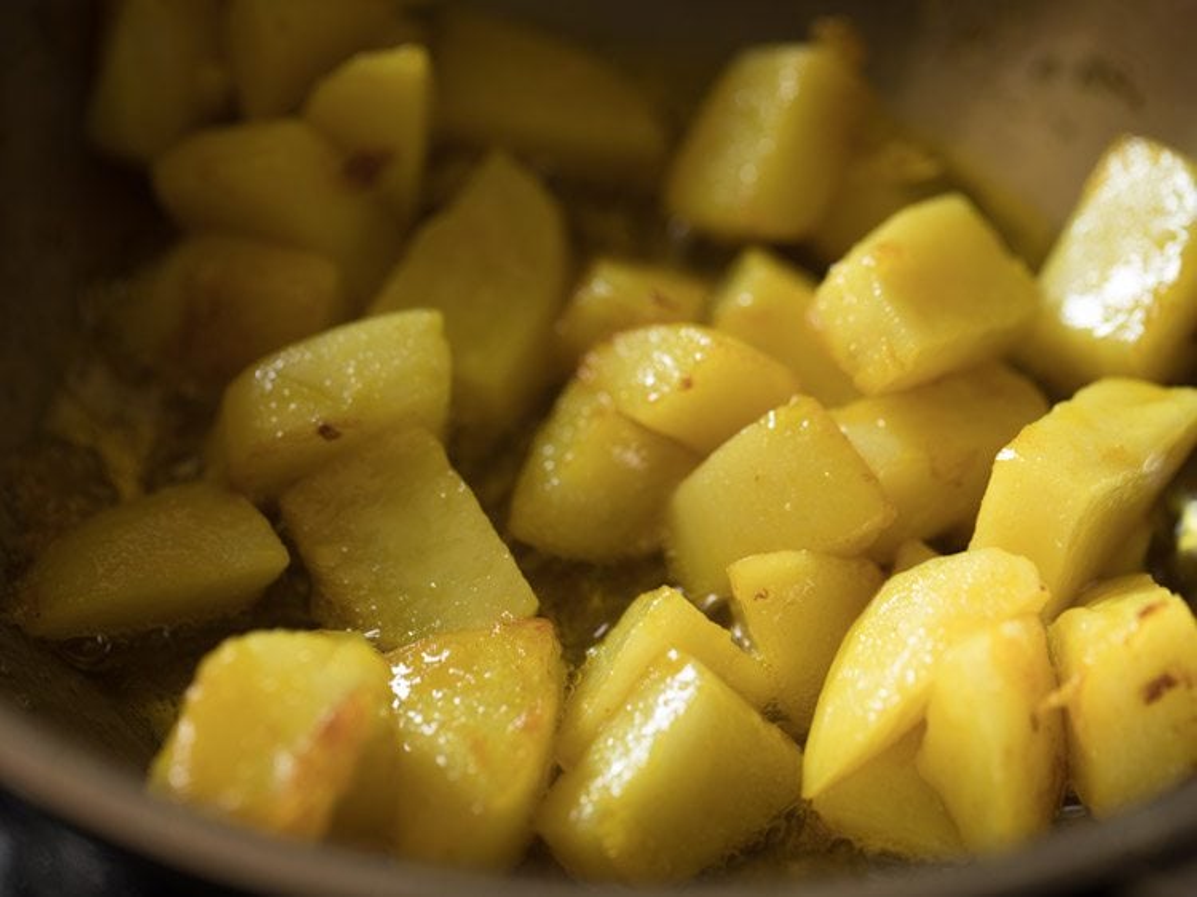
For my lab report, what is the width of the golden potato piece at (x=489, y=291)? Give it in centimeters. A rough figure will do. roughly 2cm
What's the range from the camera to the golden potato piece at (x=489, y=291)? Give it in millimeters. roughly 294mm
